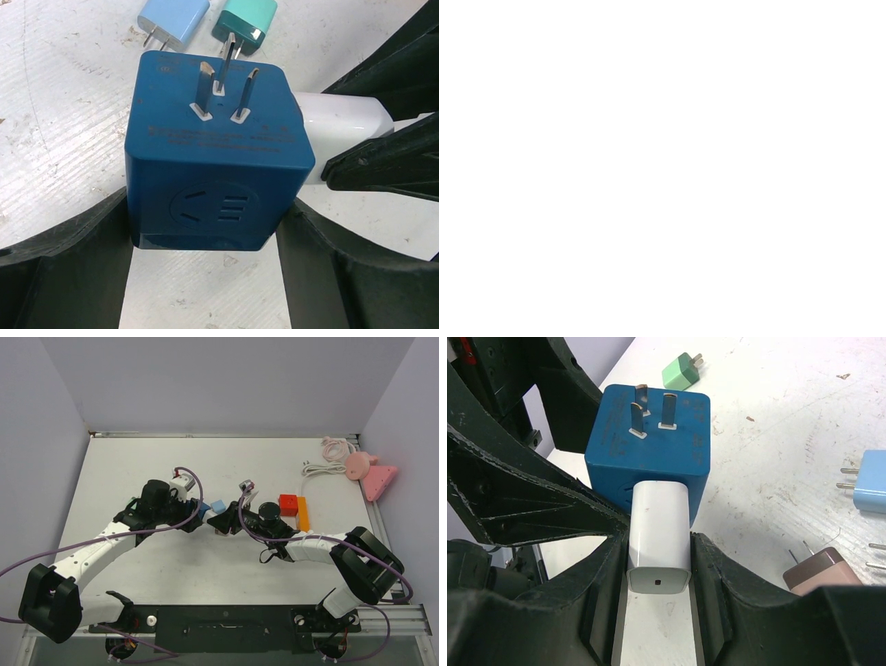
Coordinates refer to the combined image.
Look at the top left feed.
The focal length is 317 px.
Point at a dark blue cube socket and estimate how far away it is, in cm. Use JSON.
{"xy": [215, 162], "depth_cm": 9.2}
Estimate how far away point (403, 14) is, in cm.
32.9
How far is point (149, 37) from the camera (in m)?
0.253
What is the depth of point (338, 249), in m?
0.077
